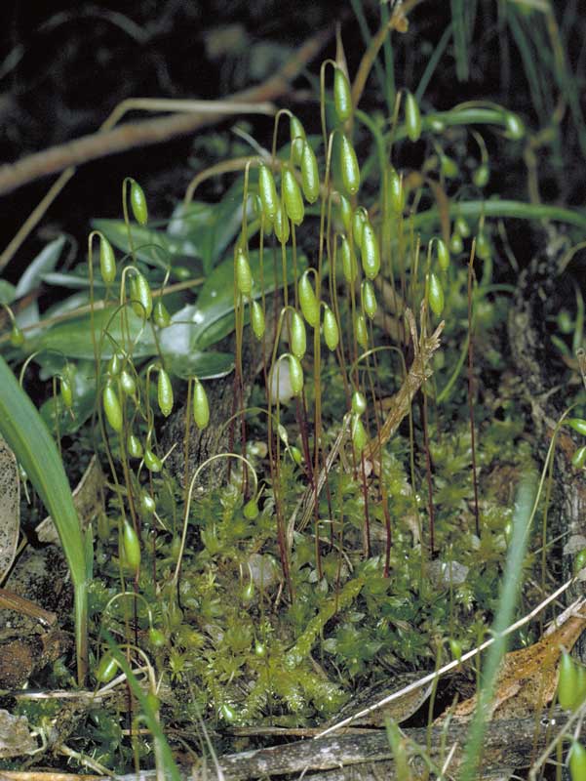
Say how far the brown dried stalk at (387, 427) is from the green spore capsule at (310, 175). about 15 mm
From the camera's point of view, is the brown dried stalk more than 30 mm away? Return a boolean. true
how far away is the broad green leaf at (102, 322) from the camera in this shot about 88 mm
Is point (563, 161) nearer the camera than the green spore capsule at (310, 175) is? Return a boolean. false
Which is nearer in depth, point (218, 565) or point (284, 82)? point (218, 565)
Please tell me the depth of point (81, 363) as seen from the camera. about 91 mm
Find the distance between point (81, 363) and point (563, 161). about 47 mm
